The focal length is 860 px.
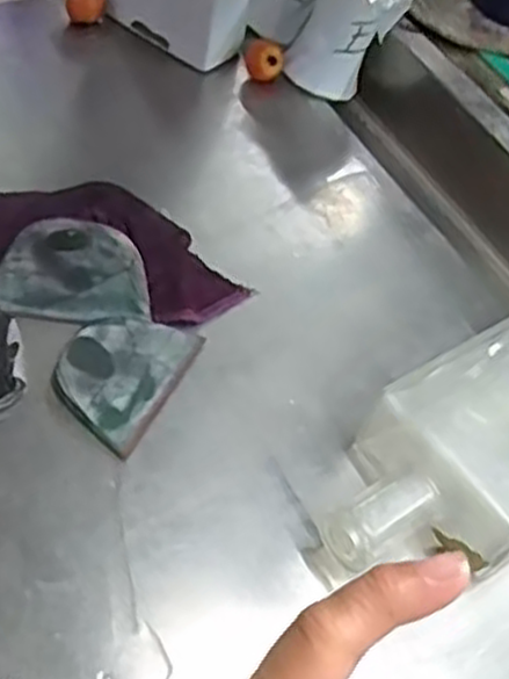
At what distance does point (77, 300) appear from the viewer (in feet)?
1.511

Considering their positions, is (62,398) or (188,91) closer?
(62,398)

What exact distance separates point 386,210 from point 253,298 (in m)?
0.128

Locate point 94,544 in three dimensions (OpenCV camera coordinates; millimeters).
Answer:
(-72, 92, 382)

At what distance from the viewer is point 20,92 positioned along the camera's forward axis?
584 mm

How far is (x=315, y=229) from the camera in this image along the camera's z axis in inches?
21.57

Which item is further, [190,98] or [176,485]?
[190,98]

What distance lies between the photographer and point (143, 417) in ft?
1.393

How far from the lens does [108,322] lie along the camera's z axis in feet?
1.493

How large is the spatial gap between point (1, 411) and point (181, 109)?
282 millimetres

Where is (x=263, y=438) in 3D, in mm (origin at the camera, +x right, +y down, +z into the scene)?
(4, 50, 440)

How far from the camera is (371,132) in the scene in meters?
0.637

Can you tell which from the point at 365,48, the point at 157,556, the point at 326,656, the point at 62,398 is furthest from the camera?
the point at 365,48

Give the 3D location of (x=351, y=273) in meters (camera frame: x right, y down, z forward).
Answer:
(0.058, -0.040, 0.526)

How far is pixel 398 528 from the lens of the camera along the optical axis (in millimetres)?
389

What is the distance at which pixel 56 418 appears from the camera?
42.0cm

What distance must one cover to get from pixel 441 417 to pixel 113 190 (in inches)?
9.06

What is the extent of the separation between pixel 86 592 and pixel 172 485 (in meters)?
0.066

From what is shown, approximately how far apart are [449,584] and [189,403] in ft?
0.812

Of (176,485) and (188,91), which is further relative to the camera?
(188,91)

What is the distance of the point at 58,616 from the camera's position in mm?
359

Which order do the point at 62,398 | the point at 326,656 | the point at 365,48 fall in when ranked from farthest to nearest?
the point at 365,48
the point at 62,398
the point at 326,656

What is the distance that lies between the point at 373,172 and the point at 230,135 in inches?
4.02
